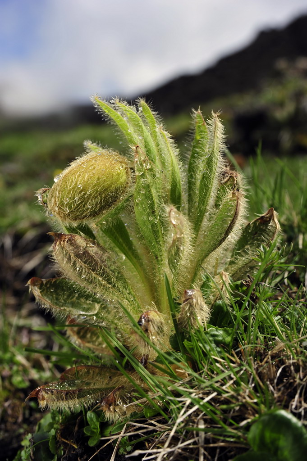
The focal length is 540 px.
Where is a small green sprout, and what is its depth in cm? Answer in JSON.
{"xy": [144, 250], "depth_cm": 26.1}
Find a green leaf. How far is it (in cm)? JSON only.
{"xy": [149, 206], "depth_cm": 24.2}
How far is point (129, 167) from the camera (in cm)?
24.3
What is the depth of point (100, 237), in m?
0.257
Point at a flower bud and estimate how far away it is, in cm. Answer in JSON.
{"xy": [89, 187], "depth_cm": 23.1}
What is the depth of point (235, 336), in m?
0.231
